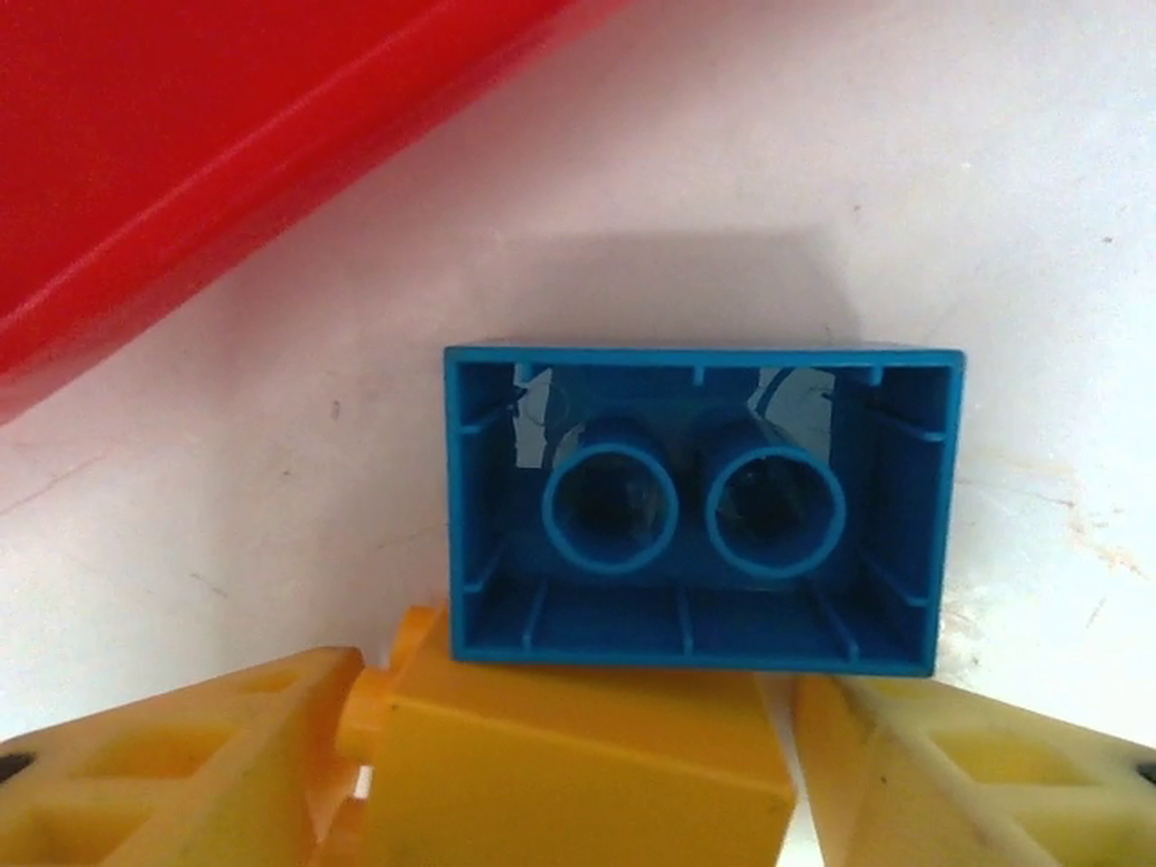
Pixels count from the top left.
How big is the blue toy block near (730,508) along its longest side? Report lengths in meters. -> ~0.05 m.
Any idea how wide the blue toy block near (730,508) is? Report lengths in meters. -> ~0.03 m.
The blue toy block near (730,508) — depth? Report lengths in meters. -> ~0.08 m.
